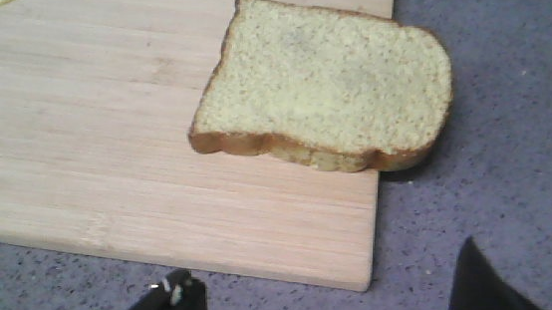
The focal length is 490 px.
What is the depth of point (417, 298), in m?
0.26
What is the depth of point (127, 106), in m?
0.30
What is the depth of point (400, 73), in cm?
29.3
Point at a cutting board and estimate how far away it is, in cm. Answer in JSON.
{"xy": [112, 38], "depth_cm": 32.9}
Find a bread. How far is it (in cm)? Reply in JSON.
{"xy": [322, 88], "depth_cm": 28.7}
